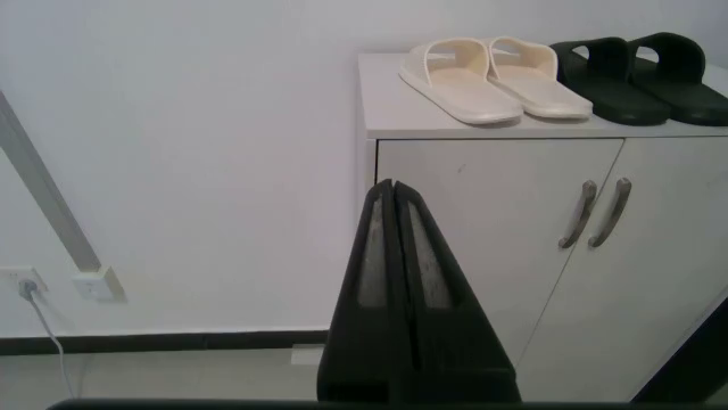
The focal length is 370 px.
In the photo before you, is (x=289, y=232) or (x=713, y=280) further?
(x=289, y=232)

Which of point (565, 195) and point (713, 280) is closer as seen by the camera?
point (565, 195)

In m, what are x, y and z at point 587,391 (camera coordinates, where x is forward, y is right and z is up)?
(0.767, 0.473, -0.383)

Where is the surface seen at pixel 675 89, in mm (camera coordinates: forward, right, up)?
(445, 381, 145)

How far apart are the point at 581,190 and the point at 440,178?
181 millimetres

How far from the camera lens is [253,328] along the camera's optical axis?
1.033m

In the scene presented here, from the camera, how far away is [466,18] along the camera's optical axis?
24.43 inches

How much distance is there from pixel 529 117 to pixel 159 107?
613 mm

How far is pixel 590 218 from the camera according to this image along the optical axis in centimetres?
46.9

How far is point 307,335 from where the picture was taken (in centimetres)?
104.7

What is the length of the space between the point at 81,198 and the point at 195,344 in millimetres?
503

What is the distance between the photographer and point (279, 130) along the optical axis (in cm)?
70.0

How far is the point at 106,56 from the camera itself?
610mm

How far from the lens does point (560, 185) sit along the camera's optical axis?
0.433 m

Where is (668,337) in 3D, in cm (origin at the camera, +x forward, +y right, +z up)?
(65.0, 54.4, -23.0)

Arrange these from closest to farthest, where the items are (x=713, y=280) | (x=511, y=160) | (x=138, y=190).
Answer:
(x=511, y=160)
(x=713, y=280)
(x=138, y=190)

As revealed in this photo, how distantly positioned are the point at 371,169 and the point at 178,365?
3.123 feet

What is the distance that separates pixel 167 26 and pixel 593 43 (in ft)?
2.067

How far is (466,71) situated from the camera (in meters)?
0.473

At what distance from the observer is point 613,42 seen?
1.542 ft

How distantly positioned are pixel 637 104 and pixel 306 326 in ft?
2.964

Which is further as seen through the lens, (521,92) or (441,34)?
(441,34)

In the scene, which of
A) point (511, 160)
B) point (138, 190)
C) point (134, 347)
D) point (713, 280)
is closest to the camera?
point (511, 160)
